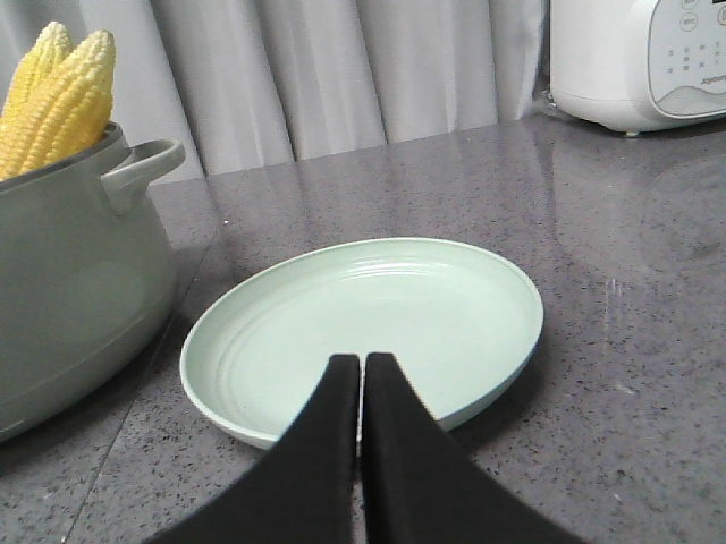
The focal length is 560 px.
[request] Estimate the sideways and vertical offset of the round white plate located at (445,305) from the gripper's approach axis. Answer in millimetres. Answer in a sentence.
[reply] To line the gripper up with the round white plate located at (445,305) in its own frame, it should move 53 mm right and 82 mm down.
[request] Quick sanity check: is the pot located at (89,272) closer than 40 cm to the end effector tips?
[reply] yes
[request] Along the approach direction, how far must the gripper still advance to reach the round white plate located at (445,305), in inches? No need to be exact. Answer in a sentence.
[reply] Along the tool axis, the round white plate located at (445,305) sits beyond the tool tip by 8 in.
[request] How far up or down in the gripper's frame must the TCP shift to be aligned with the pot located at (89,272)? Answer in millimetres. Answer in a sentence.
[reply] In the gripper's own frame, the vertical correction needed to align with the pot located at (89,272) is 46 mm down.
